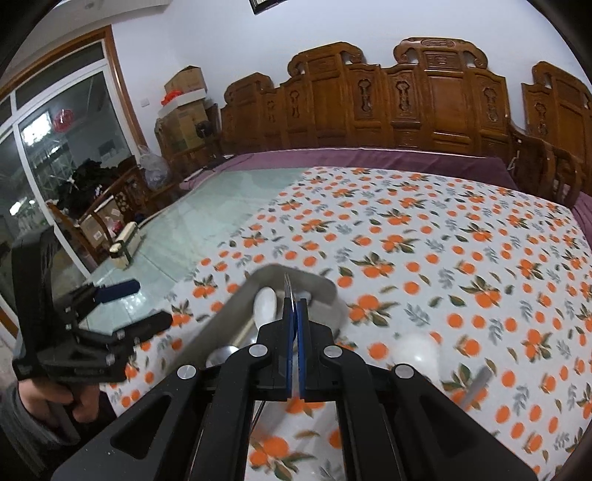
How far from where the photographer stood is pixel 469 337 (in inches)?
7.54

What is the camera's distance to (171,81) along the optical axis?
4.896 feet

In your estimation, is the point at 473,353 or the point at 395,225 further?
the point at 395,225

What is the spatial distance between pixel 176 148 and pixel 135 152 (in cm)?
50.6

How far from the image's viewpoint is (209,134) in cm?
158.2

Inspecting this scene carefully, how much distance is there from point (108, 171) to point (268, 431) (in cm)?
199.4

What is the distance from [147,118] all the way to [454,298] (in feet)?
8.18

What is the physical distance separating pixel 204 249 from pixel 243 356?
1.508 ft

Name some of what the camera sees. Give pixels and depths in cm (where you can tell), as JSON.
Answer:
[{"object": "glass door", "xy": [56, 155]}, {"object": "tray", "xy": [237, 296], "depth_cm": 27.9}]

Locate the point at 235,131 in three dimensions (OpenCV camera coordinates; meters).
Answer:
(-0.491, -0.991, 1.678)

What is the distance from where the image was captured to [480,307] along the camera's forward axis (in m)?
0.21

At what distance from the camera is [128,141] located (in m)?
1.57

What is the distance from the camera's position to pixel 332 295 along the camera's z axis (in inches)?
10.17

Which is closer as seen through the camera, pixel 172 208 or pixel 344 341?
pixel 344 341

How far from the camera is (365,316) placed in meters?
0.26

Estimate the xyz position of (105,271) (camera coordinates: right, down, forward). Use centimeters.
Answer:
(-62.7, 7.1, 55.9)

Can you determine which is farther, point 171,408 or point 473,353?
point 473,353

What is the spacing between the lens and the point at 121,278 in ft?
1.64
